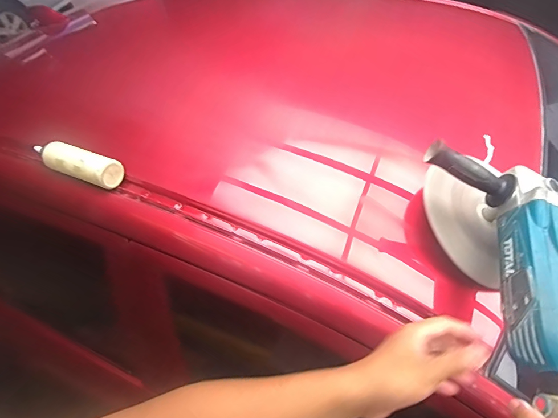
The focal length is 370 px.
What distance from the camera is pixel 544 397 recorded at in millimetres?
350

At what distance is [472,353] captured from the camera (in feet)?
1.143

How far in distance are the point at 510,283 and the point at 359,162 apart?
109.1 cm

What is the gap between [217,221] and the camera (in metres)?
0.643

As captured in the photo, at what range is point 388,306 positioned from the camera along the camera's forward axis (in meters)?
0.543

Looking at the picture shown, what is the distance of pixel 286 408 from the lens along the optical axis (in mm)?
367

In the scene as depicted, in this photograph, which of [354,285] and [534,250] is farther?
[354,285]

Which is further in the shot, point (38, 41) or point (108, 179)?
point (38, 41)

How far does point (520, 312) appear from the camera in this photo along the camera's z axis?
1.307ft

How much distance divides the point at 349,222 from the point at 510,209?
0.858m

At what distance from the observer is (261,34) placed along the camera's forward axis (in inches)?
52.49

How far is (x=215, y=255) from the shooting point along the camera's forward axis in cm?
63.6

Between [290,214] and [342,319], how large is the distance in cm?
78.1

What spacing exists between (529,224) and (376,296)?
0.228 metres

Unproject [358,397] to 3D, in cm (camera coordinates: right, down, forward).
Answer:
(7.9, 18.7, 35.8)

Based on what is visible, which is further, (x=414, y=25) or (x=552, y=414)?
(x=414, y=25)

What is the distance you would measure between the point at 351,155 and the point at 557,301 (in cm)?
114.0

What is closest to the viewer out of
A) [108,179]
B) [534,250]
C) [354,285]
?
[534,250]

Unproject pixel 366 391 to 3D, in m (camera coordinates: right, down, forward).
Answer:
(0.087, 0.181, 0.357)

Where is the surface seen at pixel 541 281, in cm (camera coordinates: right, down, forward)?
(29.5, 8.2, 39.7)

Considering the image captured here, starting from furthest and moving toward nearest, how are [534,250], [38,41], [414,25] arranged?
[38,41], [414,25], [534,250]

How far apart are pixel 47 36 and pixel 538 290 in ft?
5.210

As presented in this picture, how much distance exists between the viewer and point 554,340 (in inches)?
14.25
